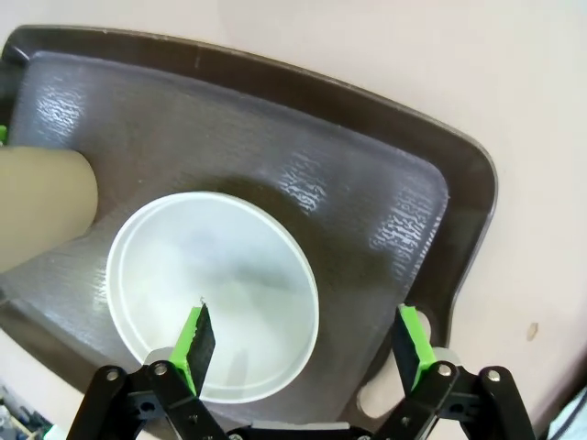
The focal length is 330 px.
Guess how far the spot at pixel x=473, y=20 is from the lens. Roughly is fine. 0.16 meters from the camera.
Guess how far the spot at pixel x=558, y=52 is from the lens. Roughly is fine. 0.16 meters from the camera.
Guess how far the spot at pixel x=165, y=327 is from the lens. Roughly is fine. 0.19 meters from the camera.
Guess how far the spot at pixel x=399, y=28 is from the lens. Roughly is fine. 0.17 meters from the camera.
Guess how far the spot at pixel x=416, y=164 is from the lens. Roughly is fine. 0.18 meters from the camera.
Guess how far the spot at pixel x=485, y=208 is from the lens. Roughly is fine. 0.16 meters from the camera.
